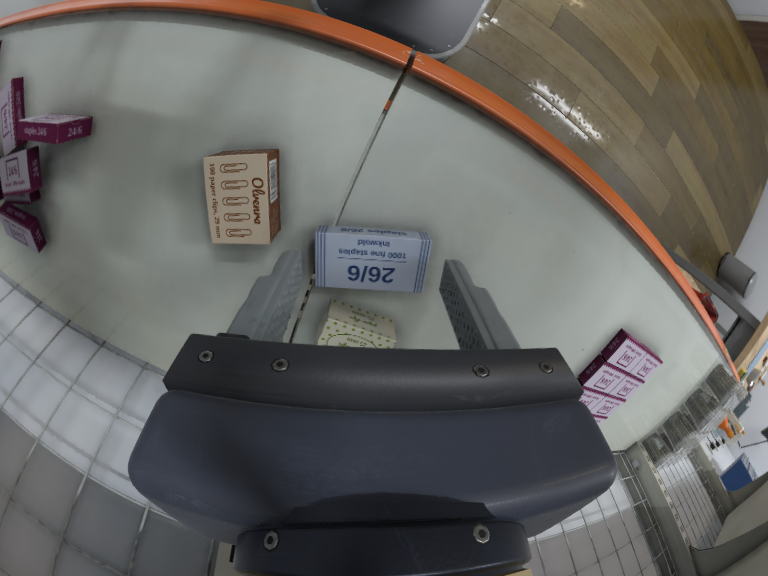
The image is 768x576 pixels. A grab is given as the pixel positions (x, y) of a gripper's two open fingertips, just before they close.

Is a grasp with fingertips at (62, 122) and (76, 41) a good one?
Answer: No

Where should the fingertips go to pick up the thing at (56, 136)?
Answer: [[60, 148], [64, 100]]

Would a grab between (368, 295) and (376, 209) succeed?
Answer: Yes

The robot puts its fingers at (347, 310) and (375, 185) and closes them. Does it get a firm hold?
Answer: No

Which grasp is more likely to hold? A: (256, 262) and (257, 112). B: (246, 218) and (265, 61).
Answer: A

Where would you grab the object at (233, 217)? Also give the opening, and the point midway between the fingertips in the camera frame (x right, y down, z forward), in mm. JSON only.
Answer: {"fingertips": [[203, 194], [298, 192]], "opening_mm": 59, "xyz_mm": [-76, -54, 152]}

